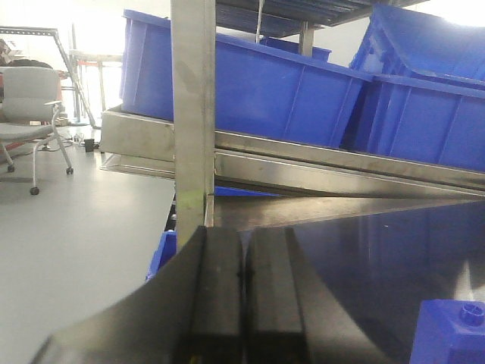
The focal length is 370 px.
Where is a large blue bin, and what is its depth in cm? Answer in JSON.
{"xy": [413, 119], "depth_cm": 67.6}
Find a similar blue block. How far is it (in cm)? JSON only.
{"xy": [450, 330], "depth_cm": 21.9}
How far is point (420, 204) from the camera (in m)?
0.618
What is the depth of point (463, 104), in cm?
67.2
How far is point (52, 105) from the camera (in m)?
2.537
